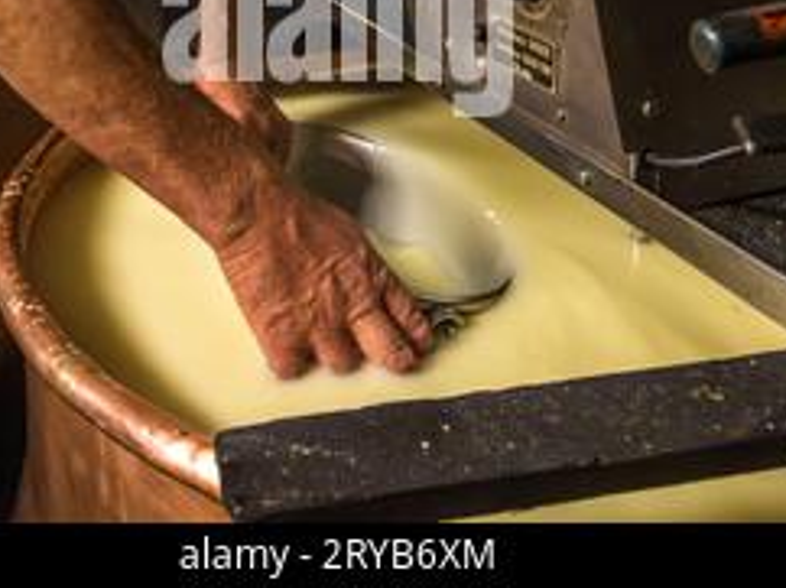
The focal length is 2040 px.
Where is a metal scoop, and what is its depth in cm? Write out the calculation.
Pixel: (407, 222)
Endpoints: (300, 125), (498, 297)
Apparent span = sqrt((498 - 300)**2 + (297 - 125)**2) = 262 px
Real span ~ 20.7 cm
Depth = focal length * real span / apparent span = 2040 * 20.7 / 262 = 161.2 cm
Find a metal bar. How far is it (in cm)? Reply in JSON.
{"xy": [534, 443], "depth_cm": 112.6}
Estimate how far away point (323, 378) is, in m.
1.32
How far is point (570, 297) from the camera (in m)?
1.41
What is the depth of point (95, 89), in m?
1.30
